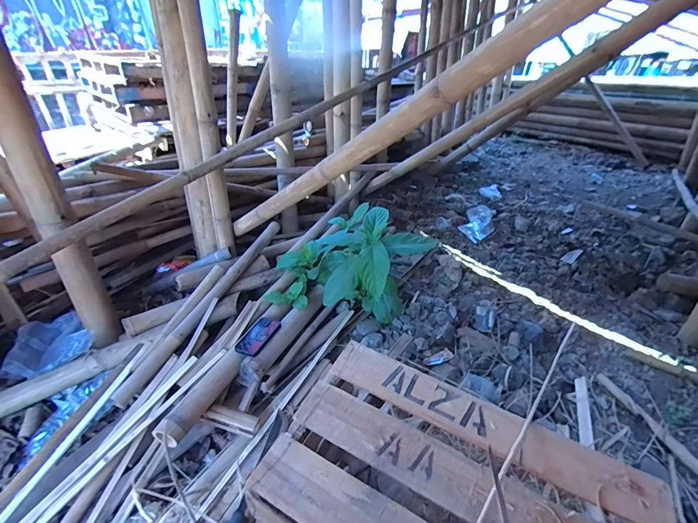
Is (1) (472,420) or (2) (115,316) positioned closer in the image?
(1) (472,420)

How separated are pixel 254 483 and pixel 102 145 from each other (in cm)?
258.8

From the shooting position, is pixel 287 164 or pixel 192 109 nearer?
pixel 192 109

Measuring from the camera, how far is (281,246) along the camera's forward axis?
1.633m

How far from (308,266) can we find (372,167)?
2.813 ft

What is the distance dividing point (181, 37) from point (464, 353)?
58.27 inches

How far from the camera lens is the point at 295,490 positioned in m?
0.541

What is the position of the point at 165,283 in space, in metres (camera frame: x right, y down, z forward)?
(-0.779, 0.091, 1.478)

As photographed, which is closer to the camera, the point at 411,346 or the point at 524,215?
the point at 411,346

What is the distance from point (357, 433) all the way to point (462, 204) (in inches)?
74.19

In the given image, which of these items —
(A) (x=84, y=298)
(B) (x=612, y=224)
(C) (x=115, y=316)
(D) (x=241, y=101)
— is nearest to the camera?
(A) (x=84, y=298)

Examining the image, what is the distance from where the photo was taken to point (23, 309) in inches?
49.81

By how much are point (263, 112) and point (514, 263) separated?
69.74 inches

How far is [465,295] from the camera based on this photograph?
1556mm

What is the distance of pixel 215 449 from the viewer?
38.45 inches

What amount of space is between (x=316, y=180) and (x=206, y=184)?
50.7 centimetres

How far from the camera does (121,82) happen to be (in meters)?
2.216

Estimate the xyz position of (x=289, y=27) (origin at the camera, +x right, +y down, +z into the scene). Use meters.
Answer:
(-0.283, -1.109, 1.651)

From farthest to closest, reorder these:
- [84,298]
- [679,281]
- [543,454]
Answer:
[679,281], [84,298], [543,454]

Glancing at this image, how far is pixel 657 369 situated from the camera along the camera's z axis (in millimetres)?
1227

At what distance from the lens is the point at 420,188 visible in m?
2.519

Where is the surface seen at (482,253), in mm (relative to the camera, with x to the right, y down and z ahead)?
(708, -43, 1843)

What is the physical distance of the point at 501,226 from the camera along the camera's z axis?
6.820ft
